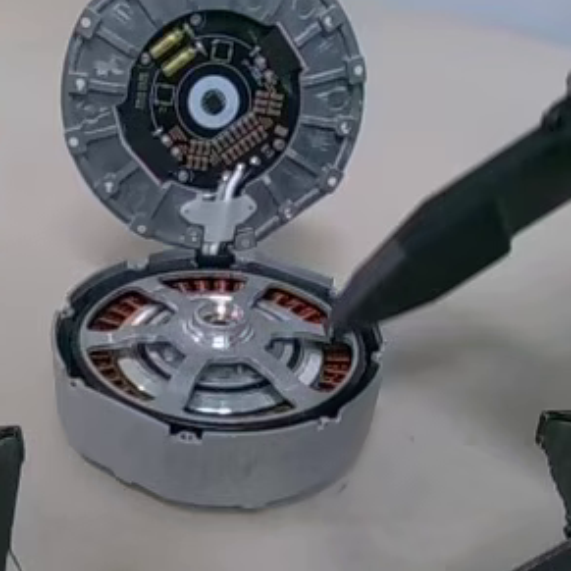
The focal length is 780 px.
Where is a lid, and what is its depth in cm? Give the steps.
Location: (214, 67)
Opposite edges: (86, 181), (336, 4)
Size in pixels = √((336 − 86)² + (181 − 4)²) = 306 px
True size ≈ 8.5 cm
Depth = focal length × true size / size in pixels = 780 × 8.5 / 306 = 21.7 cm
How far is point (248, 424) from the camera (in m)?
0.176
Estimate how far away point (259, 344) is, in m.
0.198
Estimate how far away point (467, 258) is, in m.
0.188
